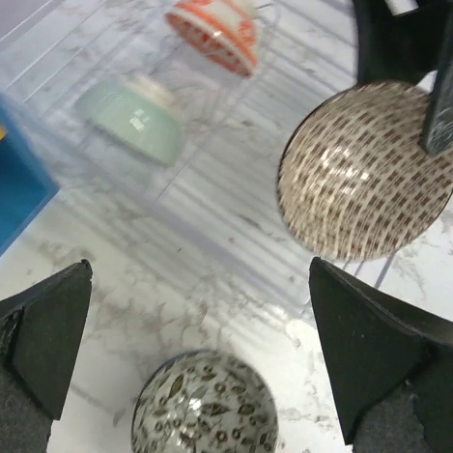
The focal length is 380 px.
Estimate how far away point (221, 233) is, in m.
0.426
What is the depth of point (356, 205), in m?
0.247
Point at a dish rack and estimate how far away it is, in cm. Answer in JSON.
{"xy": [89, 35], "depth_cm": 49.9}
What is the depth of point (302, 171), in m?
0.239
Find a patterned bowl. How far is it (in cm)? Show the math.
Position in the image: (205, 402)
Edges: (138, 401), (273, 401)
Size in the image = 273 − 138 = 135 px
True size ≈ 10.7 cm
Depth = focal length × true size / size in the image = 380 × 10.7 / 135 = 30.1 cm
